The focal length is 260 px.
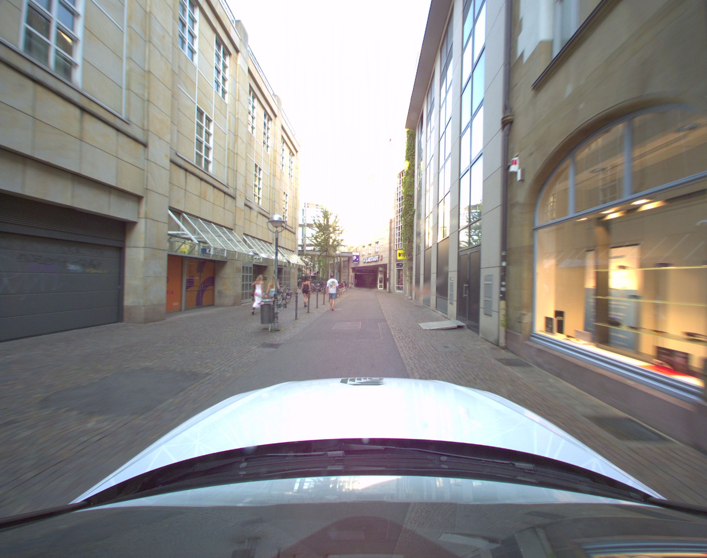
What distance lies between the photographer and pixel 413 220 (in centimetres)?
1925

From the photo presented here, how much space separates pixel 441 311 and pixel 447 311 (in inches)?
40.6

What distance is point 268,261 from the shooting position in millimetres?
15127

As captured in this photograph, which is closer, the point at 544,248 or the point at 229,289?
the point at 544,248

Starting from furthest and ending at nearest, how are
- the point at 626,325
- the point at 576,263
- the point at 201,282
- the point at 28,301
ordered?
the point at 201,282, the point at 28,301, the point at 576,263, the point at 626,325

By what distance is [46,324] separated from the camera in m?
6.33

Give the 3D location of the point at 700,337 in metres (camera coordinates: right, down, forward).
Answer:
(3.07, 0.54, 2.37)

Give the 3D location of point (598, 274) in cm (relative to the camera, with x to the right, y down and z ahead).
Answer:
(370, -4, 407)

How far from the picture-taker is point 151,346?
583 centimetres

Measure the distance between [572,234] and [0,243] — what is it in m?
12.0

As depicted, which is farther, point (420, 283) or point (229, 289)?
point (420, 283)

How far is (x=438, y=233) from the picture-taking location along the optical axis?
11.9 metres

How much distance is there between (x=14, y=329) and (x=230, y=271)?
7822 millimetres

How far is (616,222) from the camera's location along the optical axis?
486cm

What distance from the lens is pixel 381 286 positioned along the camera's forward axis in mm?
38622

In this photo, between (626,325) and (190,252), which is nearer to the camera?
(626,325)

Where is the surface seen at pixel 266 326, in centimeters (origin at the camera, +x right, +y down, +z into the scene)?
(-296, 156, 848)

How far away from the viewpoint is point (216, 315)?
10.7 meters

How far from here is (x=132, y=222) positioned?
26.7 ft

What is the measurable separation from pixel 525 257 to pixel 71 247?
10896 mm

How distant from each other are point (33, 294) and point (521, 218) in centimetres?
1093

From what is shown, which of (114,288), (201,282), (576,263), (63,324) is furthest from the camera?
(201,282)

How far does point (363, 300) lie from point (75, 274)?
1432 centimetres
